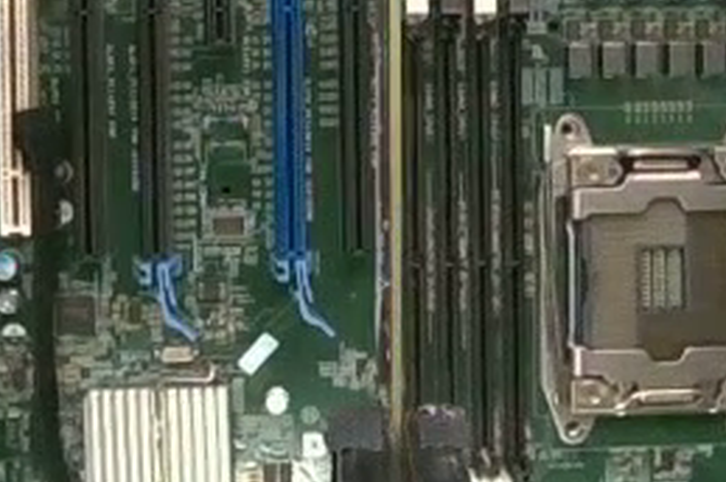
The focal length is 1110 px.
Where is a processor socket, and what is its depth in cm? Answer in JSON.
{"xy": [660, 250], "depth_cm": 34.8}
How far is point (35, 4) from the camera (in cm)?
34.0
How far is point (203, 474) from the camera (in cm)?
33.7
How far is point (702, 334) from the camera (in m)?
0.35
